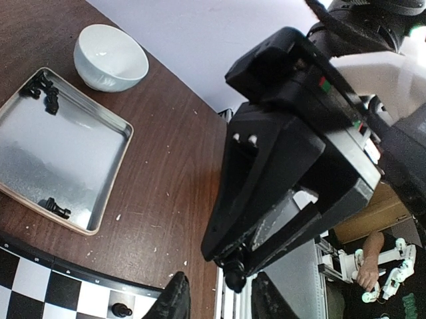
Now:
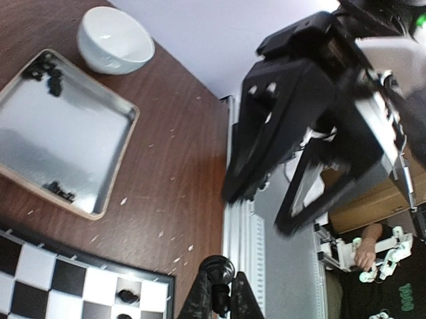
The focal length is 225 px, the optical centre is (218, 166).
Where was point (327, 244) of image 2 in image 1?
[329, 255]
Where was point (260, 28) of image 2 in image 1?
[256, 41]
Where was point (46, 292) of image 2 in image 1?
[42, 303]
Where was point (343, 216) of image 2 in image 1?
[346, 225]
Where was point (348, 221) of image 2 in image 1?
[351, 231]
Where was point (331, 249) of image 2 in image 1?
[332, 261]
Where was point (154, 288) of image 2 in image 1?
[147, 302]
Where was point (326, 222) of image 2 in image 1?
[327, 234]
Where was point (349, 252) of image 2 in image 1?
[351, 263]
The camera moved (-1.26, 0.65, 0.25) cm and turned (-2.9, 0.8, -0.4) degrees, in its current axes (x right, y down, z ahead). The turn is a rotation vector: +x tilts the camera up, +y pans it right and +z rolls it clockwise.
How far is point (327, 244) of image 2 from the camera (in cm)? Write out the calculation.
In image 1: (329, 255)
Lens distortion: too large to triangulate
Depth by eye ≈ 81.3 cm
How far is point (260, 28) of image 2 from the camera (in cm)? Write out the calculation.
In image 1: (256, 41)
Lens distortion: too large to triangulate
Depth by eye ≈ 46.8 cm
